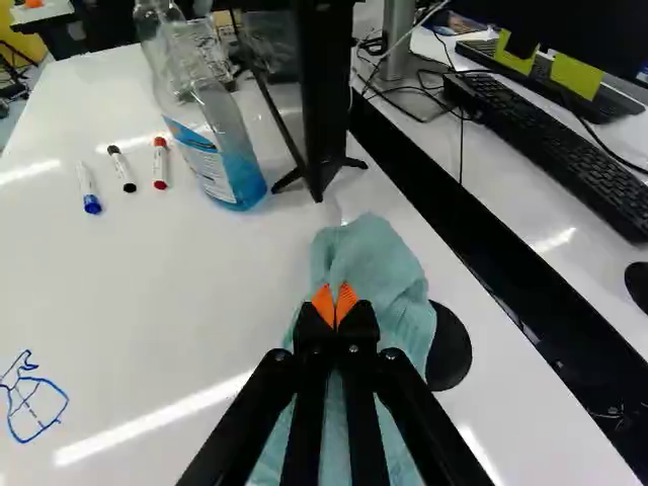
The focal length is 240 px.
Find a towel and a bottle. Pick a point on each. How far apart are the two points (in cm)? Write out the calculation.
Towel: at (362, 253), depth: about 20.8 cm
Bottle: at (183, 53), depth: about 21.1 cm
Gap across the image: about 23.9 cm
Depth gap = 21.1 - 20.8 = 0.3 cm
Total distance = sqrt(gap across the image^2 + depth gap^2) = sqrt(23.9^2 + 0.3^2) = 23.9 cm
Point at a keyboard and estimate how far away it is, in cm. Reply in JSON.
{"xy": [592, 176], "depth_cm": 33.8}
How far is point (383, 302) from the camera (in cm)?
19.0
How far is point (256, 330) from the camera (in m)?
0.248
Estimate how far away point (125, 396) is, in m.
0.214
